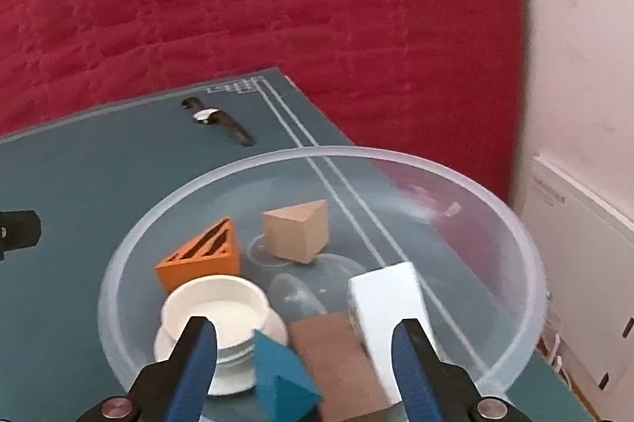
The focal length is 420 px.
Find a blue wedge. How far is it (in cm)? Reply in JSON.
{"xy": [283, 386], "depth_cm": 14.9}
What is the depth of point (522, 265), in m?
0.19
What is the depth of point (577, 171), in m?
0.68
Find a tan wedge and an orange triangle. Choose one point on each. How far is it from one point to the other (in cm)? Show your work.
Tan wedge: at (297, 235), depth: about 23.7 cm
Orange triangle: at (205, 263), depth: about 21.4 cm
Gap across the image: about 4.9 cm
Depth gap = 23.7 - 21.4 = 2.3 cm
Total distance = sqrt(gap across the image^2 + depth gap^2) = sqrt(4.9^2 + 2.3^2) = 5.4 cm
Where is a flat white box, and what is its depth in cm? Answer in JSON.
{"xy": [601, 273], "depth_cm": 63.6}
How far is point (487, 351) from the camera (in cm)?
18.4
